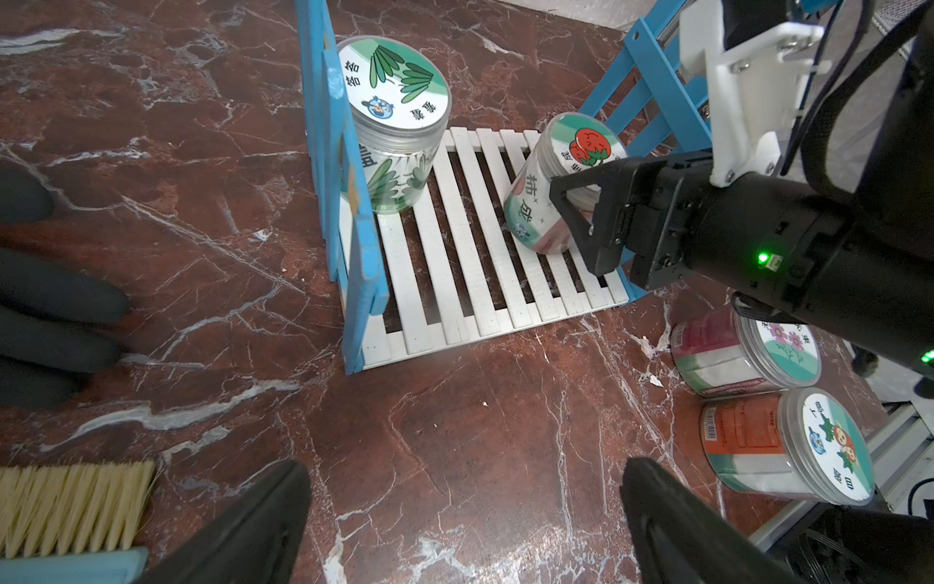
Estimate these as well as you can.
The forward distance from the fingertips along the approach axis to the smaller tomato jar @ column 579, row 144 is 0.226 m.
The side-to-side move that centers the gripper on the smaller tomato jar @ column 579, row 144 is 0.094 m to the right.
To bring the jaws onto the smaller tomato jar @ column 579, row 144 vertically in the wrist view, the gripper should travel 0.067 m up.
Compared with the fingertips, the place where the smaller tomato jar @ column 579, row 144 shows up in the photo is higher.
